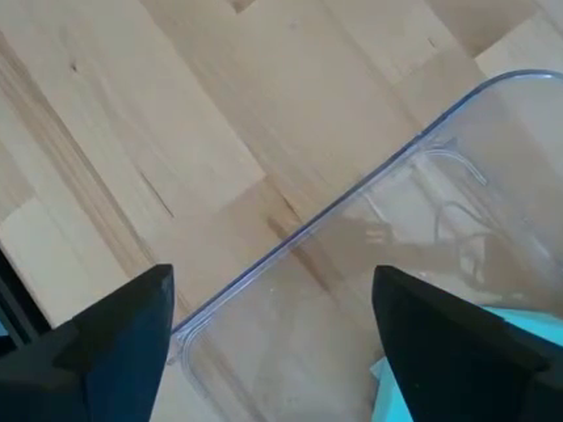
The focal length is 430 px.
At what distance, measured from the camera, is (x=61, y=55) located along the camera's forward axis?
28.2 cm

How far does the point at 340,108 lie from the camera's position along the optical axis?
26.8 centimetres

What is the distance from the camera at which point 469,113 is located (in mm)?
263

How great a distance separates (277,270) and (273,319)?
0.103ft

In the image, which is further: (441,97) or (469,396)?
(441,97)

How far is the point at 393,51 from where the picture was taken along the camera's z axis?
26.6 centimetres

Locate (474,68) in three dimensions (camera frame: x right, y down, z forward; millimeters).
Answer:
(114, -85, 263)

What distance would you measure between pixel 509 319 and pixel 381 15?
19.3 centimetres

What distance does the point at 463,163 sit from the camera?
0.864 ft

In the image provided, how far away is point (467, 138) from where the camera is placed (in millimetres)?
263

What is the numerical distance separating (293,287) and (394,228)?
0.237 ft

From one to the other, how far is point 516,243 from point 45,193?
306 mm

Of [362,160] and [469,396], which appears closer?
[469,396]

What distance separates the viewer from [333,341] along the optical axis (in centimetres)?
27.0

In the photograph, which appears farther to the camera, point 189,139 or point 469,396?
point 189,139

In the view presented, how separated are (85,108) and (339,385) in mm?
249

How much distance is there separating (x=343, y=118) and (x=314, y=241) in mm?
79

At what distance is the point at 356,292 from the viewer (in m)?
0.268

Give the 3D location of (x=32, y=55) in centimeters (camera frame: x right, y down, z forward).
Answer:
(-17.7, -11.1, 28.4)

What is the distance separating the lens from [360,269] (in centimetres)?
26.8

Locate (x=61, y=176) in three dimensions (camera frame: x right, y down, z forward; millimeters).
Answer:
(-154, -24, 282)
